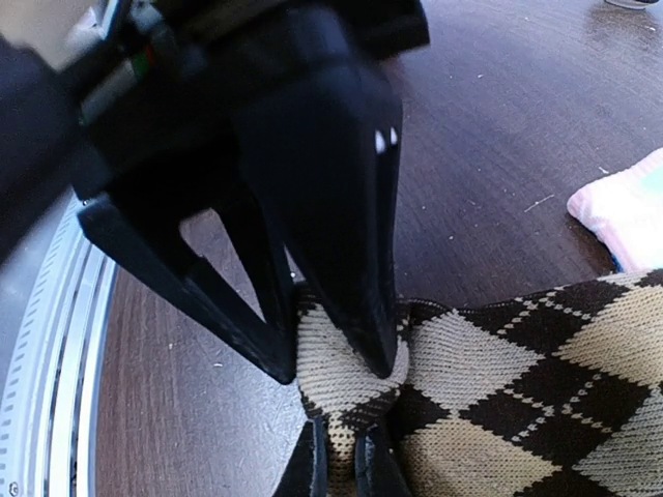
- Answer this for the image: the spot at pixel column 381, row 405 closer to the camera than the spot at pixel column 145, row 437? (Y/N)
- Y.
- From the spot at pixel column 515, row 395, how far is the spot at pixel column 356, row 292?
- Looks like 2.6 inches.
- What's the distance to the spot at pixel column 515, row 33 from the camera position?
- Its depth is about 9.9 inches.
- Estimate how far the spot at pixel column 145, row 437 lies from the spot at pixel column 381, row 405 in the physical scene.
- Somewhere around 4.6 inches.
